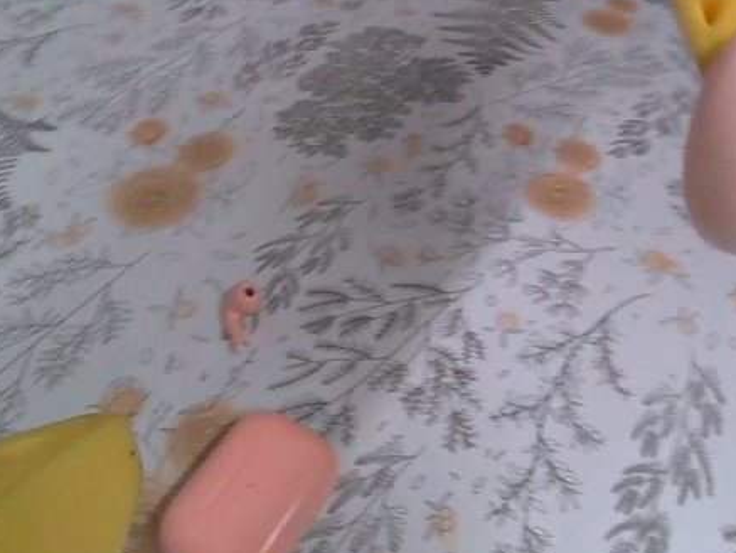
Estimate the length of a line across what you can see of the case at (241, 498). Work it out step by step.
Physical size ≈ 4.4 cm
Opposite edges: (199, 466), (299, 541)
Size in the image = √((299 - 199)² + (541 - 466)²) = 125 px
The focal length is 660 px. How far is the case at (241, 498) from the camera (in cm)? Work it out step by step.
Distance = focal length × physical size / size in the image = 660 × 4.4 / 125 = 23.2 cm
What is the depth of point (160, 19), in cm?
46.9
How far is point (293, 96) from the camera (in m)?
0.419
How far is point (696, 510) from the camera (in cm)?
25.6
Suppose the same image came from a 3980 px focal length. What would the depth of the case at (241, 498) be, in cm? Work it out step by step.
Distance = focal length × physical size / size in the image = 3980 × 4.4 / 125 = 140.1 cm
